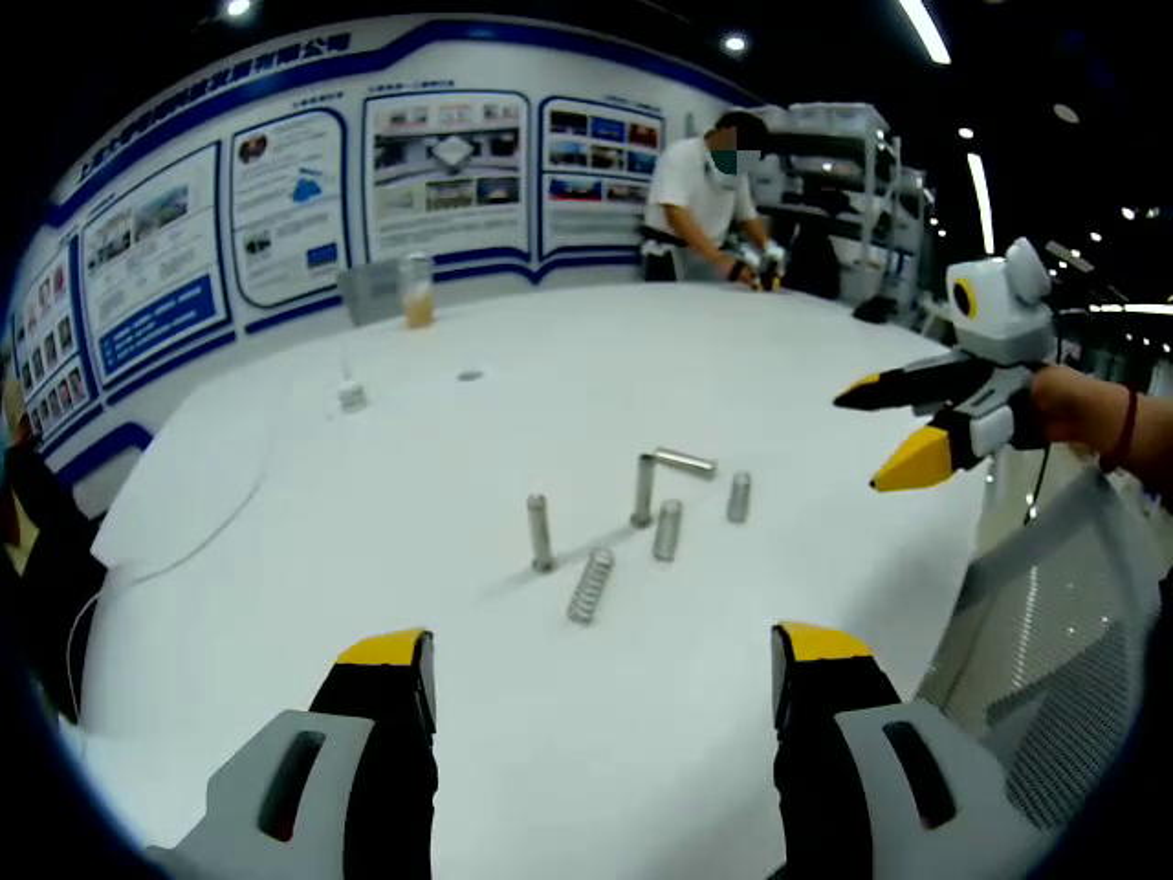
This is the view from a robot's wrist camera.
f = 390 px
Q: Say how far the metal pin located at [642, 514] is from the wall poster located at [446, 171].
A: ~221 centimeters
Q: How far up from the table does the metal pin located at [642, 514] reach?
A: It's 5 centimeters tall.
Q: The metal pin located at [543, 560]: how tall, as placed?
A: Its top is 6 centimeters up.
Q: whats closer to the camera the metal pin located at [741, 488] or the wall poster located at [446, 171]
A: Closer: the metal pin
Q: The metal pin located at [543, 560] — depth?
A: It's roughly 24 centimeters from the lens.
